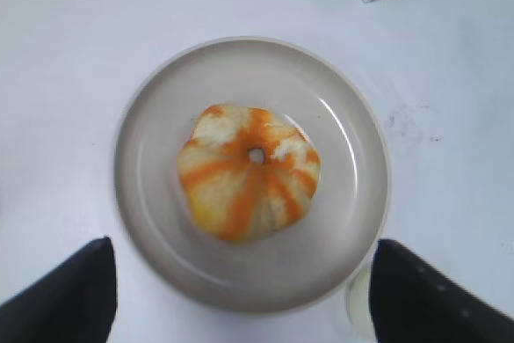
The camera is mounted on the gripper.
**Question:** lateral delta fingertips to the plate seen at (357,214)
**Answer:** Right by 9.3 cm

**Question:** how much further forward from the fingertips to the plate seen at (357,214)
**Answer:** Approximately 20.6 cm

